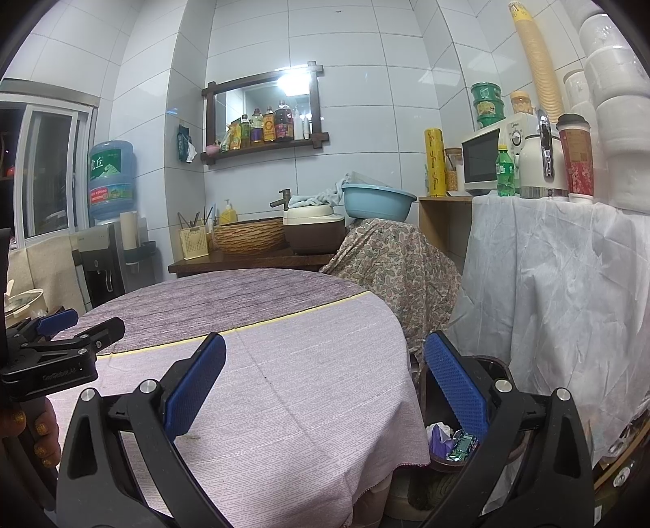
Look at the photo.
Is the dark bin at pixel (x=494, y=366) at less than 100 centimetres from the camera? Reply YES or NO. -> YES
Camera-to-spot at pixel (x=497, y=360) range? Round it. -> 45 centimetres
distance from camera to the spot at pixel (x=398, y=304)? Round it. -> 98 centimetres
